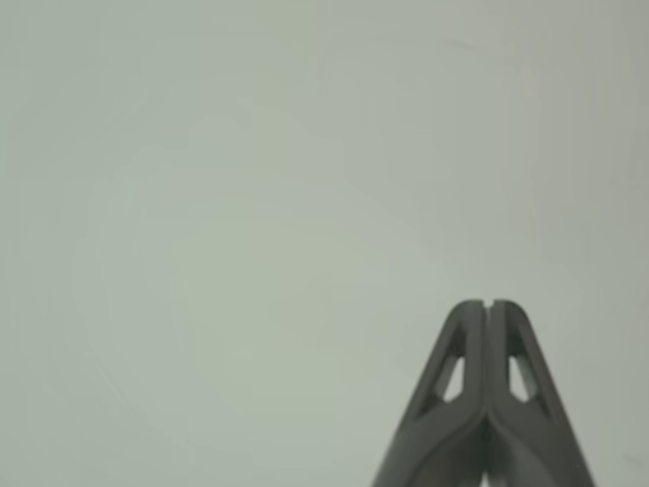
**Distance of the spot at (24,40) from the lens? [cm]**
66.5 cm

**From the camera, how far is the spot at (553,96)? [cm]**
58.1 cm

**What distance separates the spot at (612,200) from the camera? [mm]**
610 mm

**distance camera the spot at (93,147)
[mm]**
699 mm

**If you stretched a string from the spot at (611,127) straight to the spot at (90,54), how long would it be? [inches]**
19.6 in

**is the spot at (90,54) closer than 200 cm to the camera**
Yes

